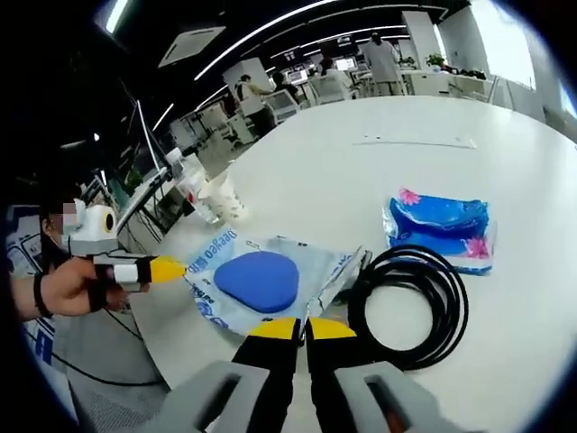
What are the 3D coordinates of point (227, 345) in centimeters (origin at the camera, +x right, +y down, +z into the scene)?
(-8.1, 13.7, 17.9)

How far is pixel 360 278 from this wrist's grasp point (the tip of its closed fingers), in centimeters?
6.1

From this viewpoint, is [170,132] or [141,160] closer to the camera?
[141,160]

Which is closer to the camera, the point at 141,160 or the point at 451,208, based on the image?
the point at 451,208

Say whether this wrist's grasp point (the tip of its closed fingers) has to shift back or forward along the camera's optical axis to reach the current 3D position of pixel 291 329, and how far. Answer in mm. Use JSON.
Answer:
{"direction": "back", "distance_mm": 40}

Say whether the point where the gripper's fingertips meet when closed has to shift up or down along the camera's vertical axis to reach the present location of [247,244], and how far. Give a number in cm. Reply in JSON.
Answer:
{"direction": "up", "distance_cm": 3.1}

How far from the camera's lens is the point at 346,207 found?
266mm

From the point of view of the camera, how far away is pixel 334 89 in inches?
79.46

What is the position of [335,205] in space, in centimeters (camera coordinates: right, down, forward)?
(5.7, -3.2, 27.8)

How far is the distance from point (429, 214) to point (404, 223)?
5.2 centimetres

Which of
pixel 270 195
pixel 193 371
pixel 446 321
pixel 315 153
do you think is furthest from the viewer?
pixel 315 153

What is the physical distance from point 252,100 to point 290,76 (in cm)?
92.4

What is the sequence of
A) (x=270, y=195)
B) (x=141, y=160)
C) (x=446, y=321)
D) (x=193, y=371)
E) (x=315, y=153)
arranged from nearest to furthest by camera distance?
(x=446, y=321) → (x=193, y=371) → (x=270, y=195) → (x=315, y=153) → (x=141, y=160)

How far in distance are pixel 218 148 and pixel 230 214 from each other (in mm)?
4623

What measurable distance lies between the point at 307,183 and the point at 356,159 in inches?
4.41

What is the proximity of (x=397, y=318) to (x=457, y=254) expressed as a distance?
0.310 feet

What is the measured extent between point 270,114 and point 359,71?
1675 mm

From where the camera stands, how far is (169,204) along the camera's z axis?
5.759ft

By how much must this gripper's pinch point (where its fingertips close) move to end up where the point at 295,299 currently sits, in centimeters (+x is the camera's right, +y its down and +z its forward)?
(-1.3, 0.9, 3.1)

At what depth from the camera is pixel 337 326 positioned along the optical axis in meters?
0.09

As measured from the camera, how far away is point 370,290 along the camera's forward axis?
16.3 cm

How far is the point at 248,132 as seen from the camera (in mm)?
3519

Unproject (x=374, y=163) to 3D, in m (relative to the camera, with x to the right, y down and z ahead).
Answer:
(0.142, -0.116, 0.318)

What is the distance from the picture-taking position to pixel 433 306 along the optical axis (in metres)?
0.13

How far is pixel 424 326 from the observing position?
0.406 feet

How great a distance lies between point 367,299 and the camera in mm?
165

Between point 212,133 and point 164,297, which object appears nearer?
point 164,297
